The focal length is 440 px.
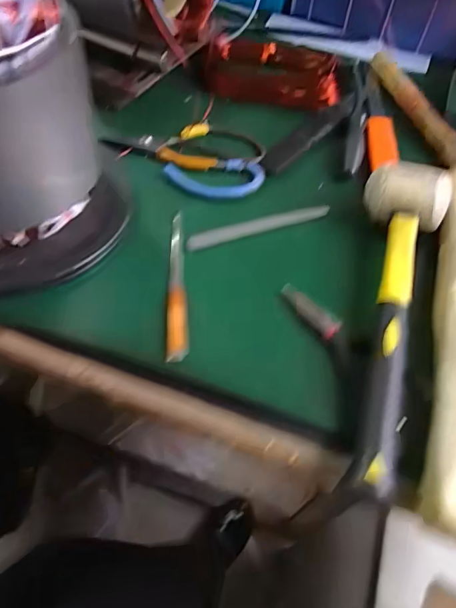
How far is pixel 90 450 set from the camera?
3.333 ft

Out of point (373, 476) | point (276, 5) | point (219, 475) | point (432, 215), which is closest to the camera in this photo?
point (373, 476)

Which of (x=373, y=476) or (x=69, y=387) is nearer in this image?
(x=373, y=476)

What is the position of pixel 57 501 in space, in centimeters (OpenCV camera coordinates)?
(-37.6, 43.6, 96.7)

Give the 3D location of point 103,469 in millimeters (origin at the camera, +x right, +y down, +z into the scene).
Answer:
(-286, 379, 1003)

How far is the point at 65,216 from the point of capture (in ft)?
1.165

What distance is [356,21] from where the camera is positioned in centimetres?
64.5

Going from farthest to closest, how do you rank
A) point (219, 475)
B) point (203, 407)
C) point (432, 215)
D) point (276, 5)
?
point (219, 475)
point (276, 5)
point (432, 215)
point (203, 407)

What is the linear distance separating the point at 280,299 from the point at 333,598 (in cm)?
69.0

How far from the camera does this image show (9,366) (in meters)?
1.146

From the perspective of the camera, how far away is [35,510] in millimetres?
956

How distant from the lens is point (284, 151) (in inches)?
18.12

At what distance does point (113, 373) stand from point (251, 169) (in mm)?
247

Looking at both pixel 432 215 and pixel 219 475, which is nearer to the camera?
pixel 432 215

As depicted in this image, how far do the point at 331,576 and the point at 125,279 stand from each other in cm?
70.8

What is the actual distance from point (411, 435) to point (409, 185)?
0.206 meters

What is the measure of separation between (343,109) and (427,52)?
23.2 cm

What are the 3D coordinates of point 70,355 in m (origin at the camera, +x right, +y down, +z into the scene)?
(-0.113, 0.037, 0.313)

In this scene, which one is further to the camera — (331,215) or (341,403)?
(331,215)

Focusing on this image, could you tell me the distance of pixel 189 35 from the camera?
471mm

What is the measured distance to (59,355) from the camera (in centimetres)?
31.2

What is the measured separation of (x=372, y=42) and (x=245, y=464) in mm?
886

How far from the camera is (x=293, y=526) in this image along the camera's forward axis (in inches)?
31.58
